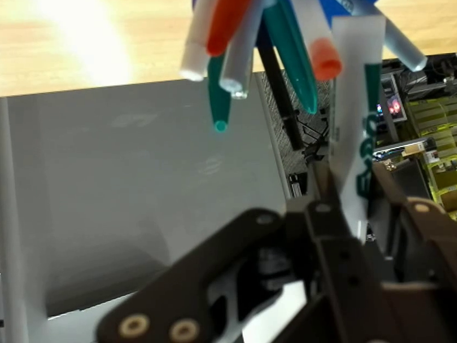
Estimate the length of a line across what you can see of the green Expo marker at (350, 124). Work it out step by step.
Actual size ≈ 1.6 cm
Edges: (334, 124), (377, 125)
Apparent size = √((377 - 334)² + (125 - 124)²) = 43 px
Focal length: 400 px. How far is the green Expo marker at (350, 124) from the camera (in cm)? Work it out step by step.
Depth = focal length × actual size / apparent size = 400 × 1.6 / 43 = 14.9 cm
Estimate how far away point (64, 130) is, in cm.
106.5
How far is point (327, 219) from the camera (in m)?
0.120
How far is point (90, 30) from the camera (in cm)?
31.1
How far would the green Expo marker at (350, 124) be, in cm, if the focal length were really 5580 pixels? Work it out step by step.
Depth = focal length × actual size / apparent size = 5580 × 1.6 / 43 = 207.6 cm
